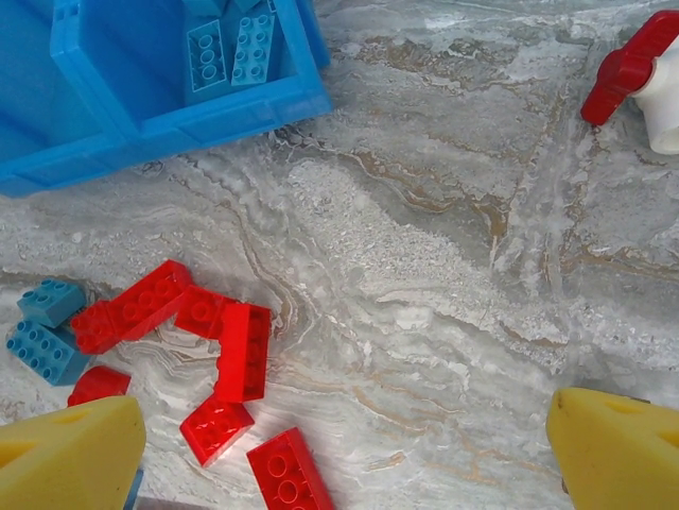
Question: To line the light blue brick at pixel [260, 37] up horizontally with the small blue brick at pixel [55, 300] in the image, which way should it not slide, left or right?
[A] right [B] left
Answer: [A]

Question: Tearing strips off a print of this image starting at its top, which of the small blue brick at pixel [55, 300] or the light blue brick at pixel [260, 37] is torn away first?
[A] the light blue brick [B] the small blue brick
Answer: [A]

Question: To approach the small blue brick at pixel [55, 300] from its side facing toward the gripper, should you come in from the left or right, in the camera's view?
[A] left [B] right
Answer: [B]

